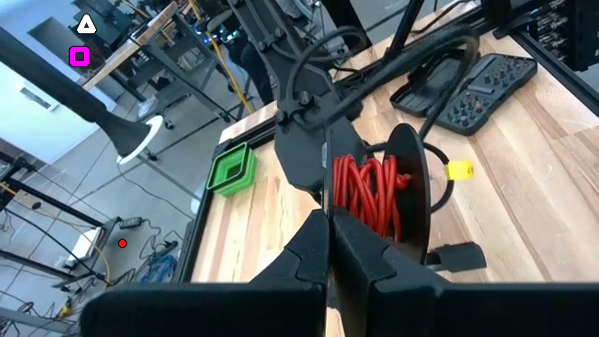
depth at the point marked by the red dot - 2.85 metres.
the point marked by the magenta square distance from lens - 3.07 metres.
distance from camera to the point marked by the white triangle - 3.42 metres.
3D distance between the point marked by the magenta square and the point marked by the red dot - 1.96 metres.
